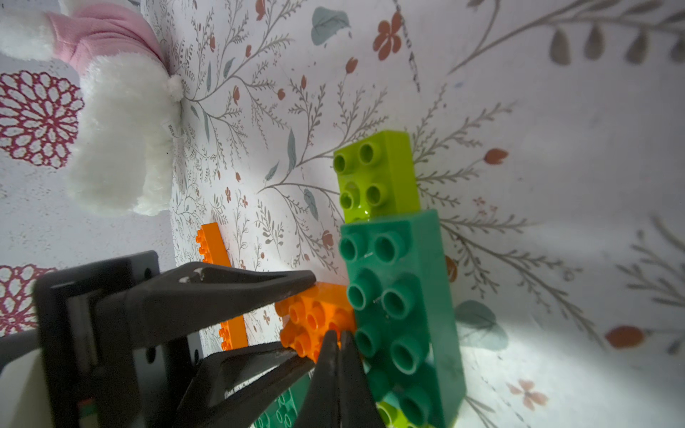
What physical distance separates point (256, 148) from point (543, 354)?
0.221 meters

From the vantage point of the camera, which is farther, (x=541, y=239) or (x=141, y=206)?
(x=141, y=206)

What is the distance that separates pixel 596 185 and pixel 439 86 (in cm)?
6.0

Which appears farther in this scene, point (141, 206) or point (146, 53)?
point (141, 206)

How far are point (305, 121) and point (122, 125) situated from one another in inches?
11.21

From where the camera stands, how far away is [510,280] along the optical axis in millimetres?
90

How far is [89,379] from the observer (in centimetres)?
8.3

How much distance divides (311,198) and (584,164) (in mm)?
134

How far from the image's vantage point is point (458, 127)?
0.095 meters

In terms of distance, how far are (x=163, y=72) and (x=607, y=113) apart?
458 millimetres

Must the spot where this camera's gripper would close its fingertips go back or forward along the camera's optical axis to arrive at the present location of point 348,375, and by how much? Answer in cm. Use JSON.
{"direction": "back", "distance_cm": 2.4}

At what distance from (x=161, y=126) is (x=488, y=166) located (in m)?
0.410

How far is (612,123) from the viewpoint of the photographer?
6.7cm

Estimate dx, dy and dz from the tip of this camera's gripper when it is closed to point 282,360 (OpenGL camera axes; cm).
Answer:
(-3.4, -3.1, -4.4)

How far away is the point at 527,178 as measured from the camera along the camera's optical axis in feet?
0.268

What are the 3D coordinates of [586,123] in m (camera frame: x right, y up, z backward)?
(0.073, 0.024, -0.070)

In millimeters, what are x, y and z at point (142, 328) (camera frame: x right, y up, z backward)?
(-71, -40, -86)

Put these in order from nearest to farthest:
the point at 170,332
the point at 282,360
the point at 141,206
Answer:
1. the point at 170,332
2. the point at 282,360
3. the point at 141,206

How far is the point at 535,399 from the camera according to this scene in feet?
0.292

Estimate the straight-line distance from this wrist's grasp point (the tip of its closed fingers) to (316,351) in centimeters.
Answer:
2.7

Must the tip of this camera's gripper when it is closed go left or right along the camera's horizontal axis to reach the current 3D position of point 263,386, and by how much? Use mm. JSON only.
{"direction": "left", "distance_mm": 36}

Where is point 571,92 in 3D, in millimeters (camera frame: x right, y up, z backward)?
(69, 33, -71)

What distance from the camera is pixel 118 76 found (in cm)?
29.6

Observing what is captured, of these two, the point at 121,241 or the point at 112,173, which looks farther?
the point at 121,241

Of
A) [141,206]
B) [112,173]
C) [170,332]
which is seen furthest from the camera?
[141,206]

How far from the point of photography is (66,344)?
83 millimetres

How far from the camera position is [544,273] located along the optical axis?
0.082m
